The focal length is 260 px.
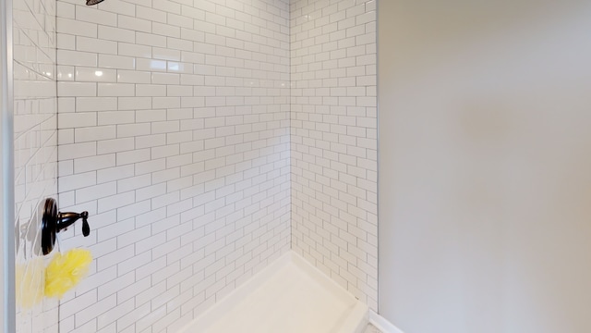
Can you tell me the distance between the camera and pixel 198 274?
1.60 meters

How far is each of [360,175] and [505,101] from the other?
0.84 m

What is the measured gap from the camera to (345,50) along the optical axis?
1.69 m

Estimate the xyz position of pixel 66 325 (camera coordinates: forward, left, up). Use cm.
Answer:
(112, 98, -68)

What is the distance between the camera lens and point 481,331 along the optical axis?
1217 millimetres

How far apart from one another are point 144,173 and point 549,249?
1.80 metres

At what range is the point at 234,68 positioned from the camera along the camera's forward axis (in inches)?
67.3

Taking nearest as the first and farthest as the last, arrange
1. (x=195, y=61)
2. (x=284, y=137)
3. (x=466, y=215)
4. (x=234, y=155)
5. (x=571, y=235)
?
(x=571, y=235) < (x=466, y=215) < (x=195, y=61) < (x=234, y=155) < (x=284, y=137)

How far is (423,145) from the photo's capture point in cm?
135

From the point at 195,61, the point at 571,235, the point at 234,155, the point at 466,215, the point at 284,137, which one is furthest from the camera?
the point at 284,137

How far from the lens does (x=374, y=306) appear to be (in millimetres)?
1676

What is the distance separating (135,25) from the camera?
1.24m

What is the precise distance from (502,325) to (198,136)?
1.77m

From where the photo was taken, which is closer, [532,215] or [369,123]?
[532,215]

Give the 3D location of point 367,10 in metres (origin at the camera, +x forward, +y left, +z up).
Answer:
(1.54, -0.42, 0.92)

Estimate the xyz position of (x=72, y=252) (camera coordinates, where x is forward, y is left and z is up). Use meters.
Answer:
(0.84, 0.72, -0.27)

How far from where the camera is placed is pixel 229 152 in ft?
5.70

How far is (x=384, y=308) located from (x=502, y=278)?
721 mm

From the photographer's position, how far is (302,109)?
2.07 m

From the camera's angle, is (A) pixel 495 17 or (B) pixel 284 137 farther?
(B) pixel 284 137

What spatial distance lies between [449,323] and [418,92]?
1191mm

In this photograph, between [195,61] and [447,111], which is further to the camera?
[195,61]

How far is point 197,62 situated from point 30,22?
989 millimetres
